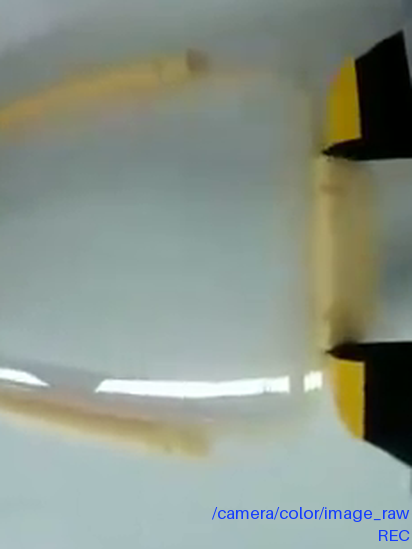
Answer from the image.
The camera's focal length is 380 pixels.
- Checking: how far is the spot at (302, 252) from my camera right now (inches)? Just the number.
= 5.1
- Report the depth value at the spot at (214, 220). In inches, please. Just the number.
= 5.4
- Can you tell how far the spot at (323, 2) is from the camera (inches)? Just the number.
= 4.7
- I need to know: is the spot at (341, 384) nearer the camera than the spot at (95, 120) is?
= Yep.
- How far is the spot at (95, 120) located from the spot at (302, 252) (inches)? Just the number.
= 3.9
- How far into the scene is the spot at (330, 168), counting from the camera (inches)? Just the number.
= 4.5
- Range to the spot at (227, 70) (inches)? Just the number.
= 5.2
